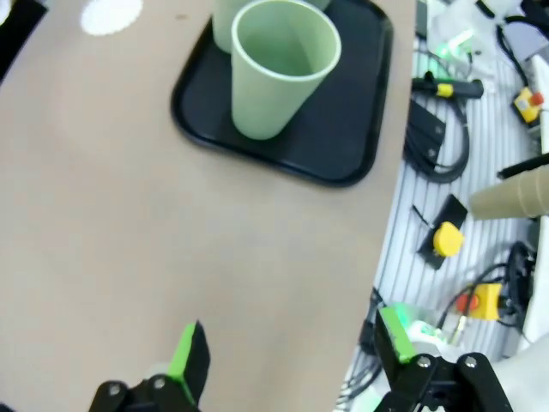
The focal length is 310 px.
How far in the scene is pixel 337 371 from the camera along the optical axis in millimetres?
352

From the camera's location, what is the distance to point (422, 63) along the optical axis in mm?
624

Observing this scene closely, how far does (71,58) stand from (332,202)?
410mm

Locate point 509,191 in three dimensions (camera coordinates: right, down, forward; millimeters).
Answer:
(442, -38, 467)

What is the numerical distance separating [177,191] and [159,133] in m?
0.076

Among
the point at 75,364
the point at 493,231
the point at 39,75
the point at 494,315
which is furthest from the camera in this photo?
the point at 493,231

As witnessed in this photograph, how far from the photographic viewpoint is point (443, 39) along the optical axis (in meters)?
0.626

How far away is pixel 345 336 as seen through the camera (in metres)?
0.360

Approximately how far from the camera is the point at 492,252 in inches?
23.50

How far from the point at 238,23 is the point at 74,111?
0.842 ft

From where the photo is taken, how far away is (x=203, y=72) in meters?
0.365

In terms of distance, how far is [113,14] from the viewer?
0.353 m

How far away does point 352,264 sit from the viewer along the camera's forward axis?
0.372 meters

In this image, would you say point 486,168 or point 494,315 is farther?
point 486,168

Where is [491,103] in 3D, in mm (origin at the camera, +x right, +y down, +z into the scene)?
(584, -290, 656)

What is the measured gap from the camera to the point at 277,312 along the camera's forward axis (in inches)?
13.74

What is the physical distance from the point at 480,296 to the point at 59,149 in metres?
0.752

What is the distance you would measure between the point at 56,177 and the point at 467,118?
0.812 meters

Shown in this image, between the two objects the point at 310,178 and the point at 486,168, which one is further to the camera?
the point at 486,168

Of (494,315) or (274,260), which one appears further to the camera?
(494,315)

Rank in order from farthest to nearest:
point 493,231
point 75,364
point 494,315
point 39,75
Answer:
point 493,231 > point 494,315 > point 39,75 > point 75,364

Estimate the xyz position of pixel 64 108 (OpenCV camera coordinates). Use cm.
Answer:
(-27.1, -13.4, 32.8)

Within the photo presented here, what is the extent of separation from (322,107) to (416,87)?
331mm
